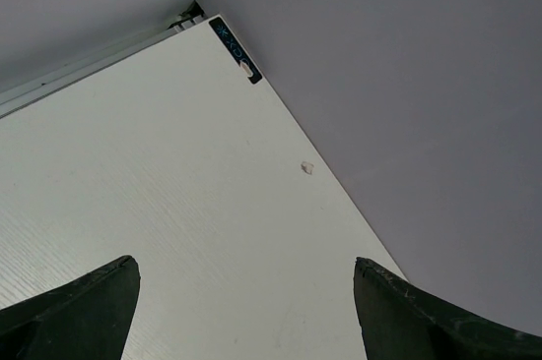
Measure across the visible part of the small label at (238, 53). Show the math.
Real size ~ 11.0 cm
Opposite edges: (214, 19), (258, 81)
Size in the image = sqrt((258 - 214)**2 + (81 - 19)**2) = 76 px
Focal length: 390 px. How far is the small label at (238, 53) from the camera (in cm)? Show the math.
Distance = focal length * real size / size in the image = 390 * 11.0 / 76 = 56.4 cm
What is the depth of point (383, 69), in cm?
53.2
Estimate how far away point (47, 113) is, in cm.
37.3
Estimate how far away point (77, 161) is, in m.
0.379
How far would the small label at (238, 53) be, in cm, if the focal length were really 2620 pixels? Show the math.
Distance = focal length * real size / size in the image = 2620 * 11.0 / 76 = 379.2 cm
